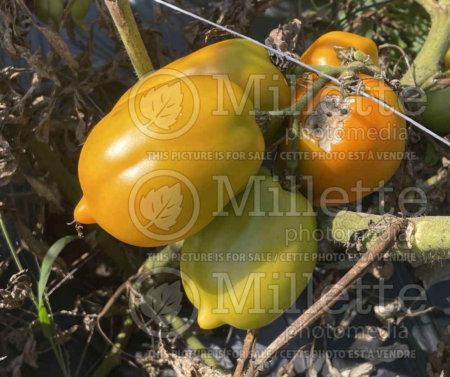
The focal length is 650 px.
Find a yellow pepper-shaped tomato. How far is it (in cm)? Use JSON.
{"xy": [167, 160], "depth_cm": 26.2}
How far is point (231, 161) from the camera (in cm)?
27.0
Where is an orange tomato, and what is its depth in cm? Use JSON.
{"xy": [346, 142], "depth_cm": 29.6}
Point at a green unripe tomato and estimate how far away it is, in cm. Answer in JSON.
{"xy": [251, 257], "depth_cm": 28.7}
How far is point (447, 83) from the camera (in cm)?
34.7
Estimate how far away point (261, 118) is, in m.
0.29
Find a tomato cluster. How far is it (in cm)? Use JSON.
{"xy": [222, 176], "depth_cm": 27.2}
